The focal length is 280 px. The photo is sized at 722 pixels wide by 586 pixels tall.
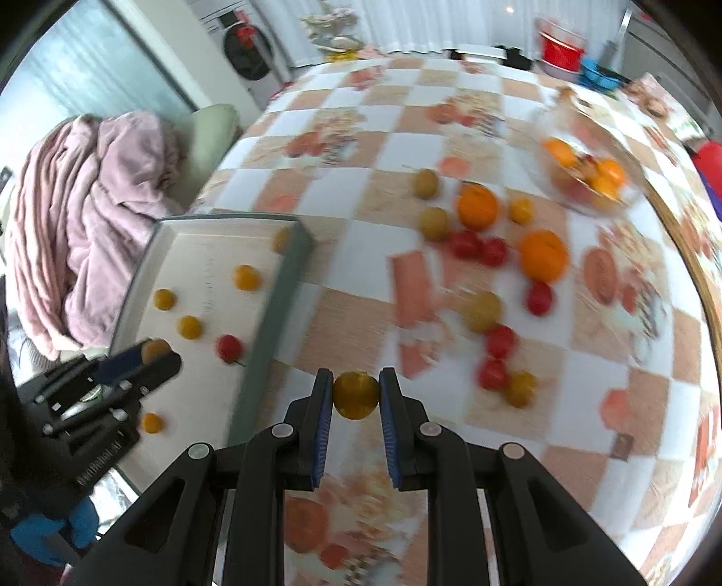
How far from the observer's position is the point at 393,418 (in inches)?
3.23

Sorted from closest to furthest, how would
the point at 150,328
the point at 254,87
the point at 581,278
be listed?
the point at 581,278 → the point at 150,328 → the point at 254,87

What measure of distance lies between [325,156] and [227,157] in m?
0.170

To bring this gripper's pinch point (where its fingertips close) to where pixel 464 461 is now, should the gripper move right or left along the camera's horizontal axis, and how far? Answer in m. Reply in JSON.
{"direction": "right", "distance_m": 0.027}

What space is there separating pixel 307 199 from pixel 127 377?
0.733 ft

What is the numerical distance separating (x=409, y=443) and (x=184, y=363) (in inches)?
9.27

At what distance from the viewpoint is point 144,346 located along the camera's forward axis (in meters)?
0.156

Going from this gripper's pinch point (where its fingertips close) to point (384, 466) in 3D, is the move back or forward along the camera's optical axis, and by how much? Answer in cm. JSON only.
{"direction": "forward", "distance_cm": 3.1}

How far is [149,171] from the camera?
44.0cm

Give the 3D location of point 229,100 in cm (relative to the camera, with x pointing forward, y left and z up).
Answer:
(94.2, 58.7, 98.3)

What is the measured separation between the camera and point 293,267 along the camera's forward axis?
0.703 ft

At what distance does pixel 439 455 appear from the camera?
0.063 m

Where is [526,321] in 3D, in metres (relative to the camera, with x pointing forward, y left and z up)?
(0.165, -0.119, -0.010)

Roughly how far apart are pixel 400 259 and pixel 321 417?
0.152 metres

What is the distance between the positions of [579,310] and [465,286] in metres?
0.093

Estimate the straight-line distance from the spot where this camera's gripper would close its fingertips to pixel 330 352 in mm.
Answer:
71

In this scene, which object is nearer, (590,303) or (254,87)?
(590,303)

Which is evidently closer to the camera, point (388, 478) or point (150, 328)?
point (388, 478)

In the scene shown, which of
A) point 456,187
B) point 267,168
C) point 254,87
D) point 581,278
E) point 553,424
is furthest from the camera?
point 254,87

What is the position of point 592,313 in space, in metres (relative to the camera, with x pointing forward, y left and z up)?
(0.149, -0.177, -0.005)

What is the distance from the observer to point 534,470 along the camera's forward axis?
0.051m

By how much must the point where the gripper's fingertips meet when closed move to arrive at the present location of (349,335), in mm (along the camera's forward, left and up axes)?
(70, 4, 17)

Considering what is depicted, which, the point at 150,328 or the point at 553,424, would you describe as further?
the point at 150,328

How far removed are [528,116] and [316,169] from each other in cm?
27.1

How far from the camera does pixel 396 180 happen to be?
237 mm

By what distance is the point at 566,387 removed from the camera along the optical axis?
14.1cm

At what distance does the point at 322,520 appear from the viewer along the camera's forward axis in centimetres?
15.5
